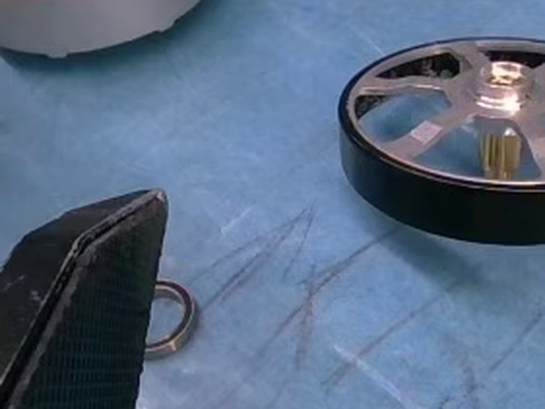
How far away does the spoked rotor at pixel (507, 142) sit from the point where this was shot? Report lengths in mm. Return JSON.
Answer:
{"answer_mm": 184}
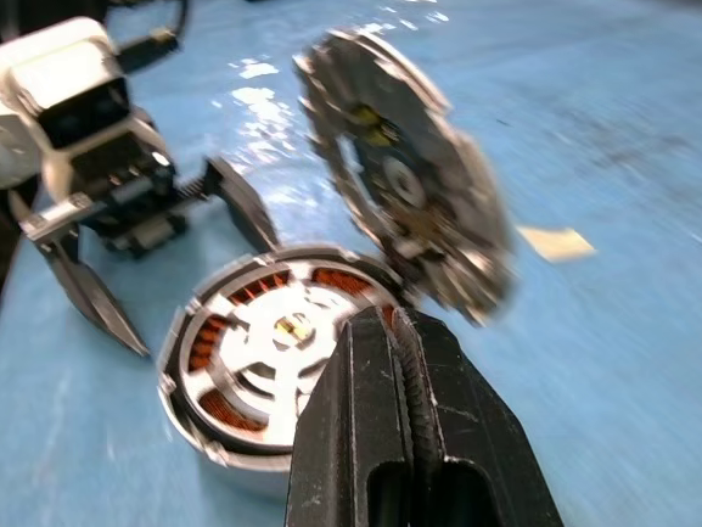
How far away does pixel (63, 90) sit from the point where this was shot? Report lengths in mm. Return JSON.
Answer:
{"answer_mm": 193}
